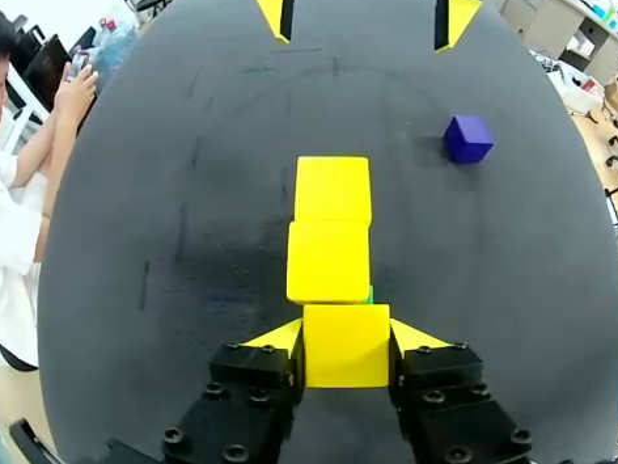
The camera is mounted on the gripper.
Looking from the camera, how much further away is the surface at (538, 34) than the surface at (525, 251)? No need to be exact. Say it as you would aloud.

Seventy-four centimetres

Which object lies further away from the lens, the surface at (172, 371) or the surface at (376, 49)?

The surface at (376, 49)

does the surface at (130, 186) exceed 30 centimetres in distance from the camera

Nope

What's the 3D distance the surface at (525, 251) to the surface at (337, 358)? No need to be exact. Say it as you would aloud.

Twenty centimetres

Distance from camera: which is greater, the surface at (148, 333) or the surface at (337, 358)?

The surface at (148, 333)

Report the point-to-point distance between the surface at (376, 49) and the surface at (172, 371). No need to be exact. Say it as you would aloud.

Thirty-eight centimetres

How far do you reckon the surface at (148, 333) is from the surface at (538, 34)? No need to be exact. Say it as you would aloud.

Two hundred sixteen centimetres

